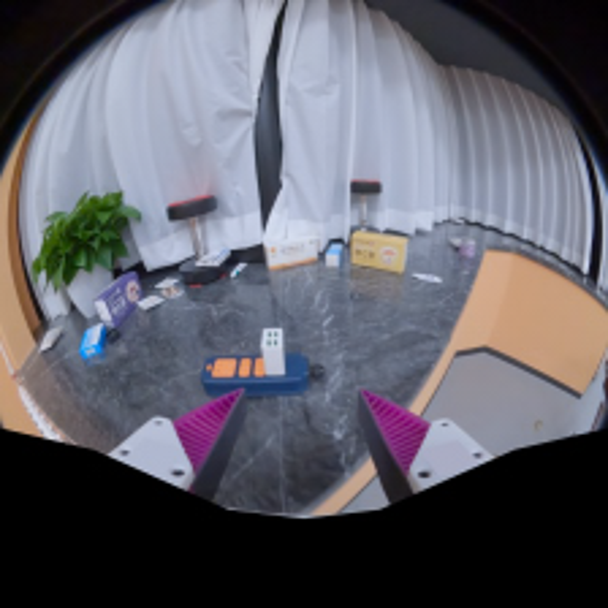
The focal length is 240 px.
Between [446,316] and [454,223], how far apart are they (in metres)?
1.38

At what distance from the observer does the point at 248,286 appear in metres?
0.67

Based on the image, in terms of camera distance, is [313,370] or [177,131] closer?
[313,370]

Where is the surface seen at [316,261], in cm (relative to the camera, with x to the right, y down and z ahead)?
(4.0, -14.0, 79.9)

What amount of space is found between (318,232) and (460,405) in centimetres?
130.2

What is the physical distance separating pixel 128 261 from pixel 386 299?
960 millimetres

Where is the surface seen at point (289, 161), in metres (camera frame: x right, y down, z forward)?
(-0.050, -0.462, 0.677)

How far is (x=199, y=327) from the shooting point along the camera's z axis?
50.4 centimetres

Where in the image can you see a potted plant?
[88, 240]

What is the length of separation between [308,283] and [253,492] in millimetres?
538

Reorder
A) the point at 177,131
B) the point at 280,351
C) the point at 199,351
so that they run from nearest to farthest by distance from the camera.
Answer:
the point at 280,351 → the point at 199,351 → the point at 177,131

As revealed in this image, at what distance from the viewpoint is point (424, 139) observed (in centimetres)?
84.5

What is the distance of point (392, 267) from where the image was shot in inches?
27.28

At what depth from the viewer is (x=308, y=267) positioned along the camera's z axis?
0.76 metres

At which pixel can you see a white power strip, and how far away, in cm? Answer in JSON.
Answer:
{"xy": [272, 354], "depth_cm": 31.4}

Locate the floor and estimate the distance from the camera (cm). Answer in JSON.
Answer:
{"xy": [142, 346], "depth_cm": 44.3}

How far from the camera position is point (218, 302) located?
0.60 meters

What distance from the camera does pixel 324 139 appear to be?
0.63 m

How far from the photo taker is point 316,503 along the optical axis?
193 mm

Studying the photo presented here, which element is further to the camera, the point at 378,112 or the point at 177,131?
the point at 378,112

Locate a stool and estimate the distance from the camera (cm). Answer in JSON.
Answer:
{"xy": [194, 213], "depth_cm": 59.9}
